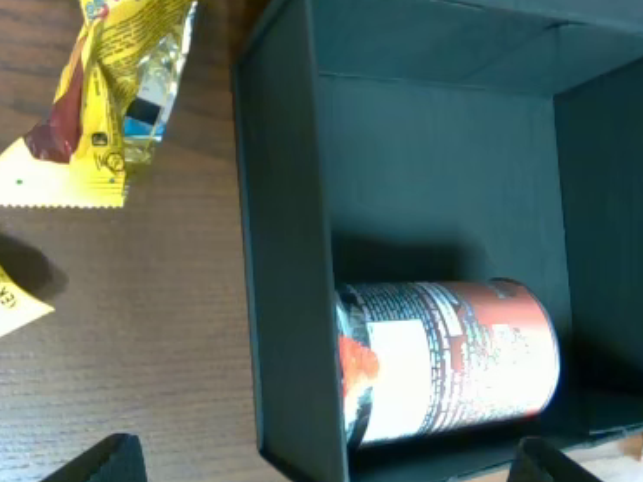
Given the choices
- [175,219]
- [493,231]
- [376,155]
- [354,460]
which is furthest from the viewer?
[493,231]

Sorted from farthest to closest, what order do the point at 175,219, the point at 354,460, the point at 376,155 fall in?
the point at 376,155 → the point at 175,219 → the point at 354,460

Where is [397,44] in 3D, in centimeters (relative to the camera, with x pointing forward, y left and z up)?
(25.2, -3.4, 8.6)

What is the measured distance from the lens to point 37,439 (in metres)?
0.215

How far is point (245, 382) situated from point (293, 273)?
70 mm

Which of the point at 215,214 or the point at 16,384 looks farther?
the point at 215,214

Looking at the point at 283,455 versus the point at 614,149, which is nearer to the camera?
the point at 283,455

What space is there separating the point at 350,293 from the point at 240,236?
0.069 meters

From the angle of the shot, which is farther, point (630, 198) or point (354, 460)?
point (630, 198)

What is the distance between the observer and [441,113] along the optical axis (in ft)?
1.004

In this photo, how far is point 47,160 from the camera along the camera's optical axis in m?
0.203

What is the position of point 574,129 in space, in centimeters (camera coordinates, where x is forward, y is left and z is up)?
(32.5, -14.5, 6.4)

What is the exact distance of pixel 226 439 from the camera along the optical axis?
244 millimetres

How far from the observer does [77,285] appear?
0.746ft

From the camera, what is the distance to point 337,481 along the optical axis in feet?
0.601

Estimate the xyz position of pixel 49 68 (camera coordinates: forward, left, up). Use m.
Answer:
(0.234, 0.112, 0.071)

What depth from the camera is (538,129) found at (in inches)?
13.12

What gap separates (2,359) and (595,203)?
0.983ft

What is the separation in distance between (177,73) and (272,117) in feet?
0.179

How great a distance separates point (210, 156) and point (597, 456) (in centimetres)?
28.4

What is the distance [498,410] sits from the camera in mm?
225

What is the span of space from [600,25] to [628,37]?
2.4cm

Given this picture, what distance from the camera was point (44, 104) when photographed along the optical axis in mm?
231
